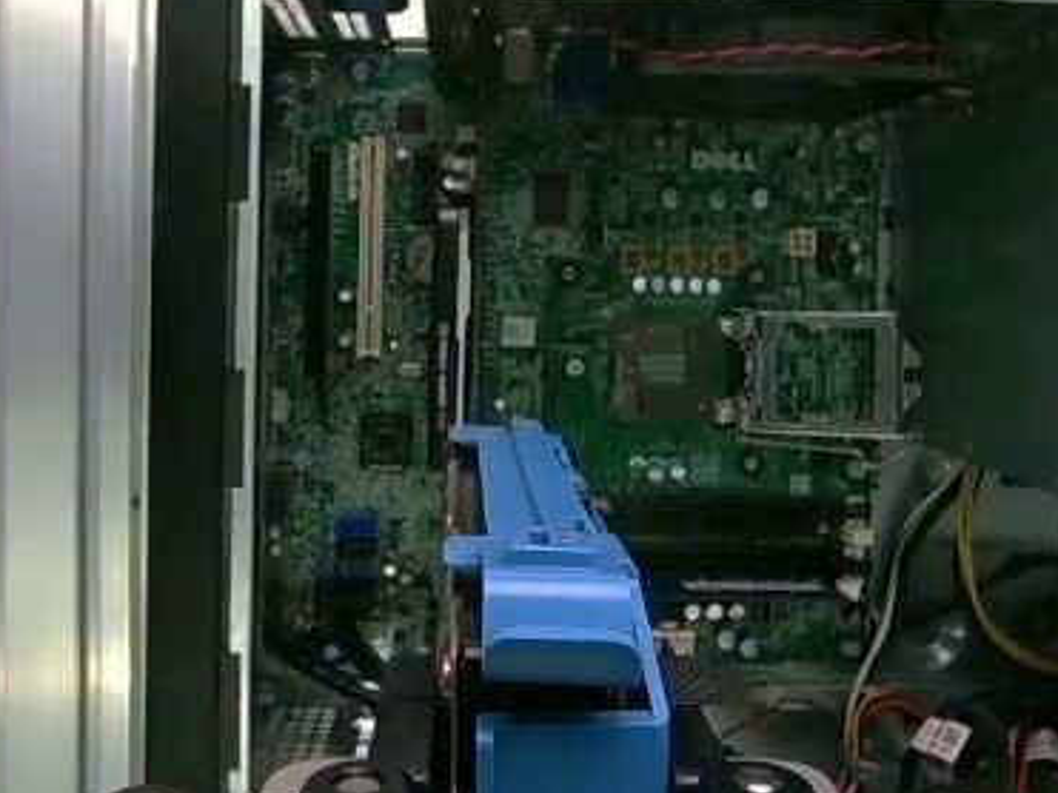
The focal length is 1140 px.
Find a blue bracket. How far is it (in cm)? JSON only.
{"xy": [574, 771], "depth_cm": 12.5}
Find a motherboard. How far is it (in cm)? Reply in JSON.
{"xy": [657, 286], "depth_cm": 44.7}
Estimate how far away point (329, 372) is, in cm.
45.2
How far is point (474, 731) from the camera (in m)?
0.129
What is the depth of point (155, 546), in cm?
29.6
